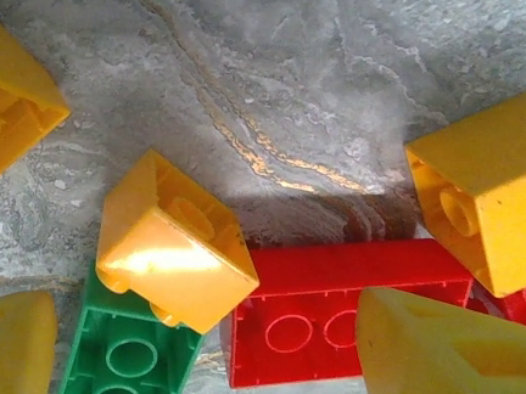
How far should the fingers shift up or down, in the wrist frame, to be in line with the green brick at (119, 373)? In cm, please. Round it. Reply in plain English.

Jog 4 cm down.

Left/right offset of the red brick at (337, 313) with respect to the end effector? In cm, please. Round it. Reply in plain English.

It comes to 4 cm to the right.

For a student exercise: find the displacement, in the gripper frame, from the fingertips to the yellow brick at (167, 252). In cm, please. Round it. Reply in plain English.

It needs 1 cm to the left, 1 cm up and 1 cm forward.

Tell me whether the green brick at (119, 373) is left or right of the end effector. Reply in plain English.

Left, I think.

Guess how far the red brick at (337, 313) is from the lens. In cm, please. Round it. Reply in plain English.

13 cm from the camera.

